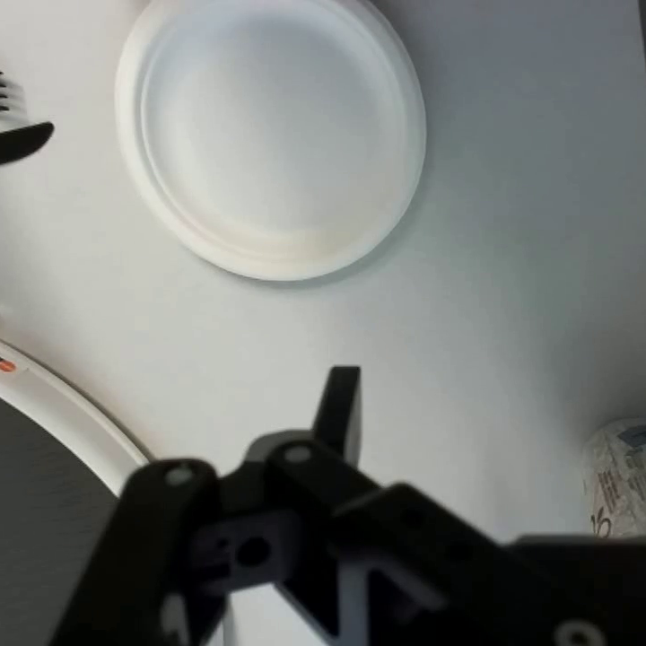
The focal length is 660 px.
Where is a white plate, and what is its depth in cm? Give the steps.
Position in the image: (269, 100)
Edge pixels: (120, 139), (424, 139)
Apparent span = 424 − 120 = 304 px
True span ≈ 15.3 cm
Depth = focal length × true span / apparent span = 660 × 15.3 / 304 = 33.2 cm
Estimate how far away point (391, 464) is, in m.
0.408
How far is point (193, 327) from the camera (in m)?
0.381
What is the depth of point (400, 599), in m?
0.095
